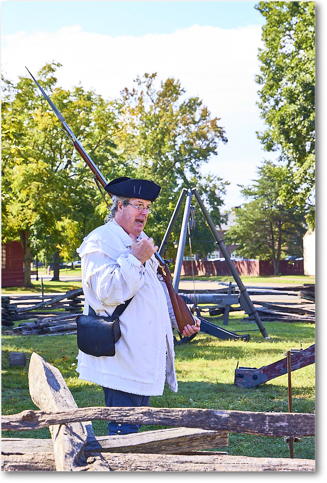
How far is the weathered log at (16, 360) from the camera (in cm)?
628.1
